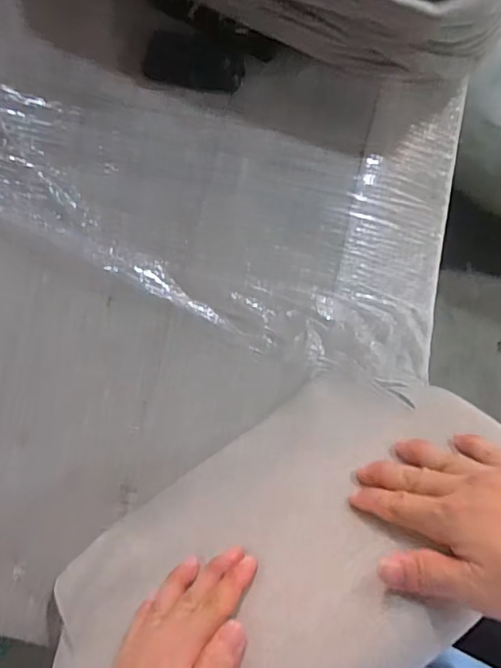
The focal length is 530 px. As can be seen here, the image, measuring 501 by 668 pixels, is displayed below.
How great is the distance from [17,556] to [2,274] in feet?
0.935

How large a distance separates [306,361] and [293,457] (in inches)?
4.00

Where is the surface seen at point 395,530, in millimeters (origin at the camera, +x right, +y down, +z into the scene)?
(105, 142, 380)

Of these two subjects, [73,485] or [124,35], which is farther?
[124,35]

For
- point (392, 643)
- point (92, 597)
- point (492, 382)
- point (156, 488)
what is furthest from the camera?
point (492, 382)

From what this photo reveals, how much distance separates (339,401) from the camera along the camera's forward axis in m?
0.511

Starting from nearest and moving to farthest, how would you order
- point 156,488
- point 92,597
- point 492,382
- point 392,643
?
point 392,643 < point 92,597 < point 156,488 < point 492,382

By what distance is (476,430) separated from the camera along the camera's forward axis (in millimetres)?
443

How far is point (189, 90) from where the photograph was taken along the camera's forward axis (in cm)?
58.1

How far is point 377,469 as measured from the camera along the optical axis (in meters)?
0.417

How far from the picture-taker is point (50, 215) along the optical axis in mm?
552

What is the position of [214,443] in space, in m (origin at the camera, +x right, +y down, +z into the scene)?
(-0.036, 0.109, 0.524)

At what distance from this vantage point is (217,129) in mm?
577

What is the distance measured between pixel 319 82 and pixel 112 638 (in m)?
0.570

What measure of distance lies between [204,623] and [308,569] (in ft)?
0.272

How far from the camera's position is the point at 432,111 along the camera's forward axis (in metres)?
0.590

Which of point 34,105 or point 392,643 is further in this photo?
point 34,105

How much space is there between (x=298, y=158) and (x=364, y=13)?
149mm

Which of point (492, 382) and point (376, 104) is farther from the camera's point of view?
point (492, 382)

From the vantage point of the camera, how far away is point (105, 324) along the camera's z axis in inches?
21.47

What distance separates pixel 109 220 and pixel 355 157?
26.9cm

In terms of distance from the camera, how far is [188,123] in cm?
57.7

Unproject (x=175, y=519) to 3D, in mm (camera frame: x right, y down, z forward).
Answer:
(-70, 173, 490)
